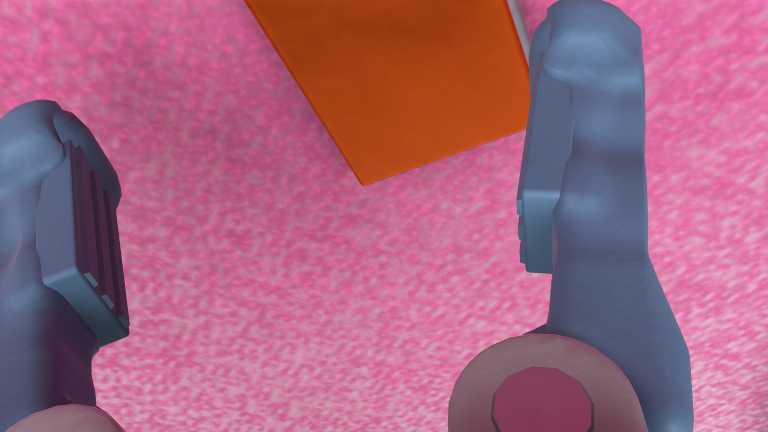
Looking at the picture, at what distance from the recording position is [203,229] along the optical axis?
0.208 meters

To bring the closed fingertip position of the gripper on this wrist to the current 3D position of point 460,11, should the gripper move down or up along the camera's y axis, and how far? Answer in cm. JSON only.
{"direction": "up", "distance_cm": 2.4}

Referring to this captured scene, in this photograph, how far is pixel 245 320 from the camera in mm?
242

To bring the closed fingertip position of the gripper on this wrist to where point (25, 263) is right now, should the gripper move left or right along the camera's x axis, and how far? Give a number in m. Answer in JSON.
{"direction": "left", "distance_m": 0.035}

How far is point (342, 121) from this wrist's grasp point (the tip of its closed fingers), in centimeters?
4.8

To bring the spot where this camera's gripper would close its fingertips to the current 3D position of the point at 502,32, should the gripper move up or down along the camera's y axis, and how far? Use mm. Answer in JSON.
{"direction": "up", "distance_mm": 20}

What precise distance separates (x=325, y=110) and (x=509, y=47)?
0.146 ft

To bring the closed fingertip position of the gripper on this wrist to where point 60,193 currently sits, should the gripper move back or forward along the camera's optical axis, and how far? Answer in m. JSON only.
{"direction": "back", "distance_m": 0.018}

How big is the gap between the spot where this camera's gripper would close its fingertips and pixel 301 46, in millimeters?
37

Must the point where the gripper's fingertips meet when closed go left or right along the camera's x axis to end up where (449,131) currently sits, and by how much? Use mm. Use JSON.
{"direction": "right", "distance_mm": 28}

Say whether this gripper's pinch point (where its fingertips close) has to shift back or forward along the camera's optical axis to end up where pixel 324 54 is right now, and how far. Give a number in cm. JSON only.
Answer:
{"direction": "forward", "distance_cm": 3.4}

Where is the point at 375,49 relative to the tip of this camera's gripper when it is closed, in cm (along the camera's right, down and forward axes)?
(1.0, -1.7, 3.4)

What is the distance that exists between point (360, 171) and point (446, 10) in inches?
1.92

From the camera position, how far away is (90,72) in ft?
0.549

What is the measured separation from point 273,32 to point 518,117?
62mm

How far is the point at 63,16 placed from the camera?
0.157 metres

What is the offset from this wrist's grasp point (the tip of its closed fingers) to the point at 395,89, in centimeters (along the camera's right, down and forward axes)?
(1.5, -1.0, 4.2)

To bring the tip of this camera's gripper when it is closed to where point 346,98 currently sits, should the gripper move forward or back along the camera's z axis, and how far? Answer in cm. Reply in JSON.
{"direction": "forward", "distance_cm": 4.3}

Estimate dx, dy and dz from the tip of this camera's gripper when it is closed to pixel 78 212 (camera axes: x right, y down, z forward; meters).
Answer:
(-0.031, 0.019, -0.020)

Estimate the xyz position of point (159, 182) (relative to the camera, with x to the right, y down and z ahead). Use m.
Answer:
(-0.062, -0.009, 0.194)
